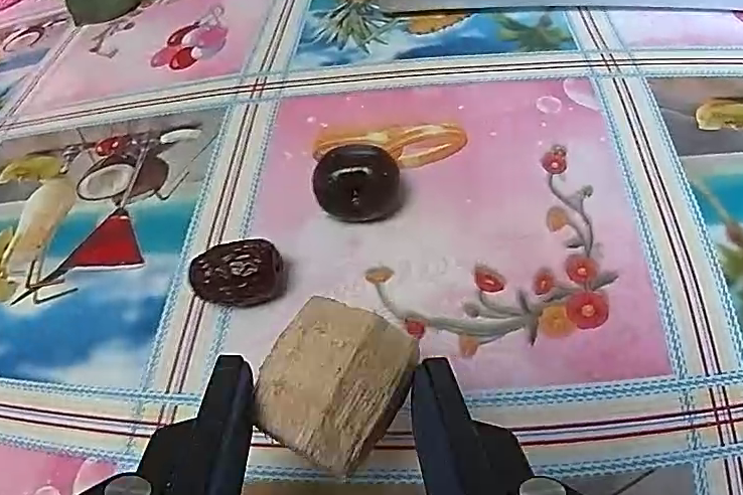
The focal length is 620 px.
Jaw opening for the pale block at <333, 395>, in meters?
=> 0.027
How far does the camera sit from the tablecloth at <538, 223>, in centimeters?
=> 18.0
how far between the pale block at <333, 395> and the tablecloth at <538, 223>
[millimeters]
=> 100
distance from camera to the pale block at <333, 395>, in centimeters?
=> 10.8
